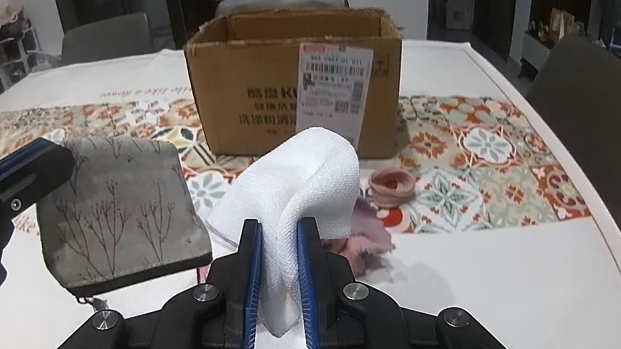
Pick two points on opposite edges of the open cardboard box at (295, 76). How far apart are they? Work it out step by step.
Actual span: about 22.5 cm
Edges: (189, 75), (399, 77)
Span in the image = sqrt((399 - 189)^2 + (77 - 75)^2) = 210 px
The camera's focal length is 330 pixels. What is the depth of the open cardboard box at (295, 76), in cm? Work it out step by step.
Depth = focal length * actual span / span in the image = 330 * 22.5 / 210 = 35.4 cm
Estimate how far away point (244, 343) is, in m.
0.064
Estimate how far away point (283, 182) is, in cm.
12.8
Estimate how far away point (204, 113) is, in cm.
38.4
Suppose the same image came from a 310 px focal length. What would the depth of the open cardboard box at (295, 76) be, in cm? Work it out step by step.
Depth = focal length * actual span / span in the image = 310 * 22.5 / 210 = 33.2 cm
